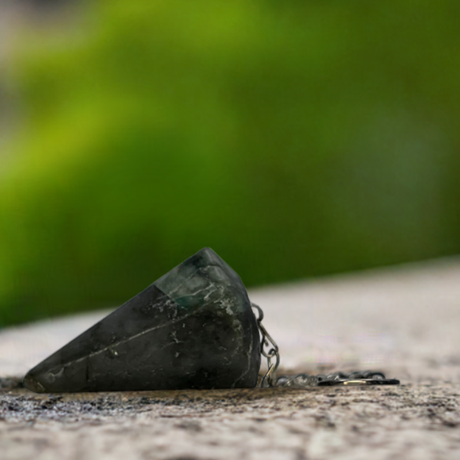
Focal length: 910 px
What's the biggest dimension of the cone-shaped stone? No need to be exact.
0.04 m.
